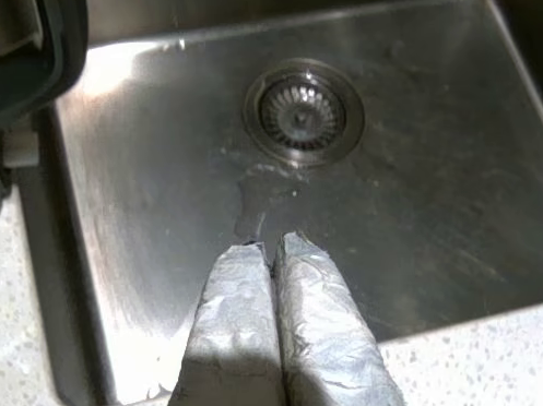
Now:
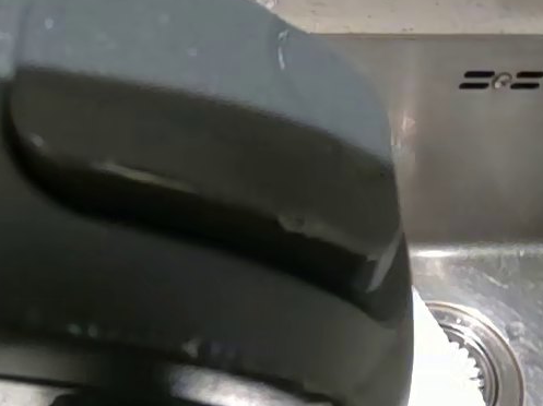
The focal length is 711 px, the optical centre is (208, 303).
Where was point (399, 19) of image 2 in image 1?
out of view
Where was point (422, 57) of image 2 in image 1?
out of view
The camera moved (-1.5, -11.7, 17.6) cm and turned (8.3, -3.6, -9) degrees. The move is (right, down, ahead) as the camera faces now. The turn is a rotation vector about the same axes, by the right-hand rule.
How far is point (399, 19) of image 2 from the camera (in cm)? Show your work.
In image 1: out of view, so can't triangulate
Depth by eye ≈ 36.0 cm
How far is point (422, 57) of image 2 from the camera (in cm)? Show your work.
In image 1: out of view, so can't triangulate
Depth by eye ≈ 37.4 cm
